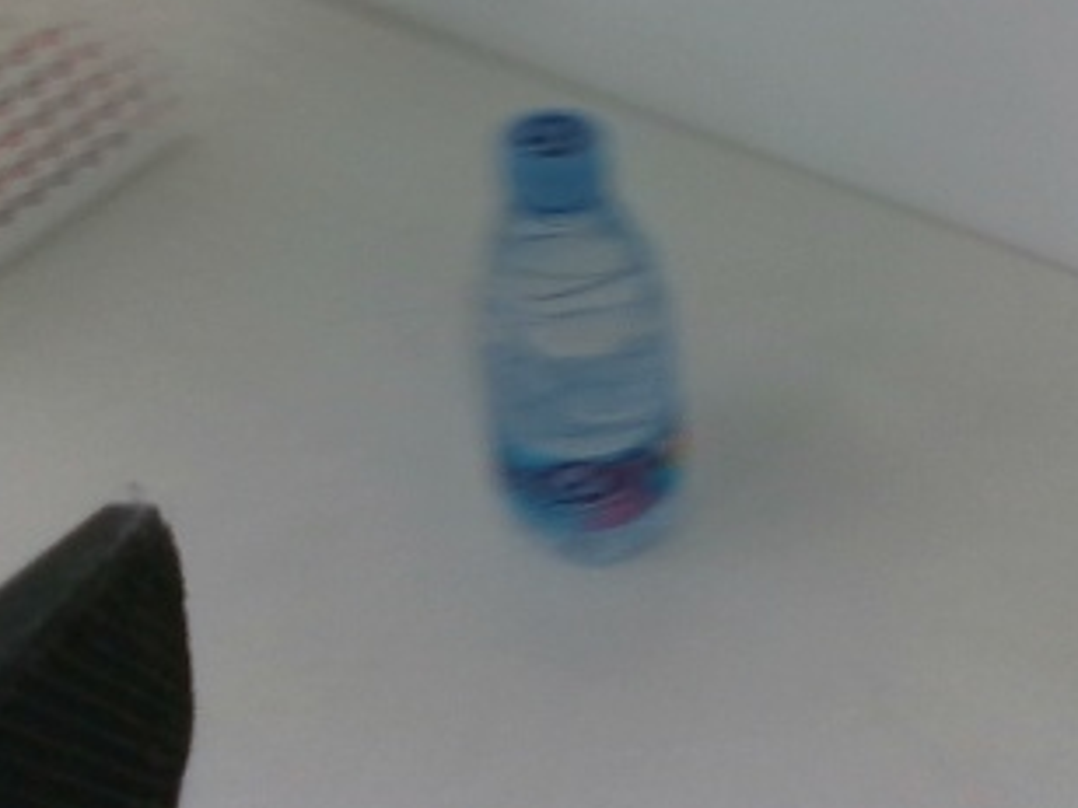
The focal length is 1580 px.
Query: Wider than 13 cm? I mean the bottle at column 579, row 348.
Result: No
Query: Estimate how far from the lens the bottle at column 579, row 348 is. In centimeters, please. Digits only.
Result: 46.7
